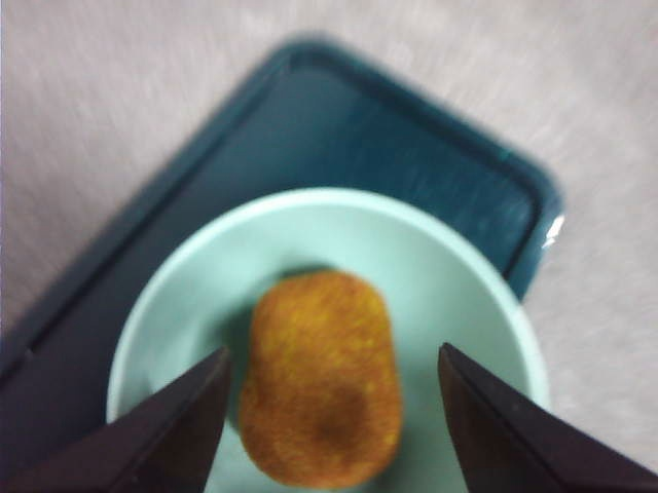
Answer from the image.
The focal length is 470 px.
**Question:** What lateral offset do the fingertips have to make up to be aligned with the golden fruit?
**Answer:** About 0.006 metres to the left.

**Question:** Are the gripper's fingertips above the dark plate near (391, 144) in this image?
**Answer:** No.

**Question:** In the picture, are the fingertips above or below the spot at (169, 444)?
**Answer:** In the picture, the fingertips are above the spot at (169, 444).

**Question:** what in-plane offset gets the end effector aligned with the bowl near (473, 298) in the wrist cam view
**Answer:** Translate 0.044 metres to the right and 0.001 metres up.

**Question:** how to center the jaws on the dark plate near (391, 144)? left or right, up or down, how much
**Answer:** Needs 0.026 metres to the right and 0.038 metres up to point at the dark plate.

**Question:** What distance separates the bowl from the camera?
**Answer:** It's 0.154 metres away.

